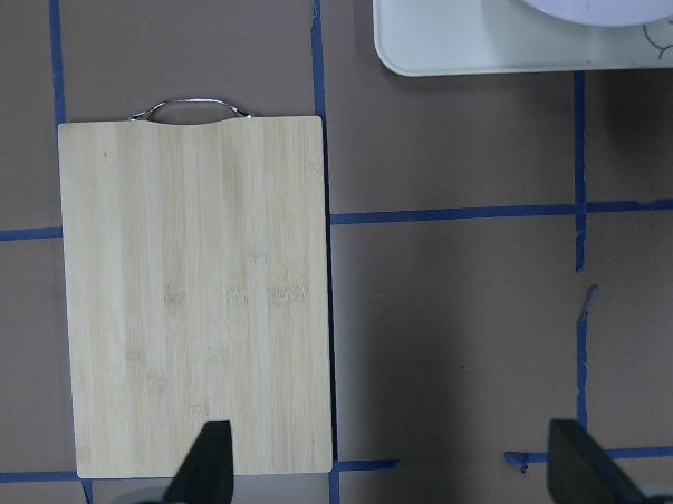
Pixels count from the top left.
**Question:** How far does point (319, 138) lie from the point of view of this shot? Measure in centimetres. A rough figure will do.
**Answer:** around 46 centimetres

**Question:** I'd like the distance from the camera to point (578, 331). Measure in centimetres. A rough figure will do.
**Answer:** around 48 centimetres

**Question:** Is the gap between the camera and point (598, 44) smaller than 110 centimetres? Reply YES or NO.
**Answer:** YES

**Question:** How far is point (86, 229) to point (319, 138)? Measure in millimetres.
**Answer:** around 226 millimetres

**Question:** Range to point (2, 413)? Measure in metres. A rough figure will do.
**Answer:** around 0.50 metres

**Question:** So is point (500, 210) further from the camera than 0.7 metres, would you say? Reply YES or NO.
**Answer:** NO

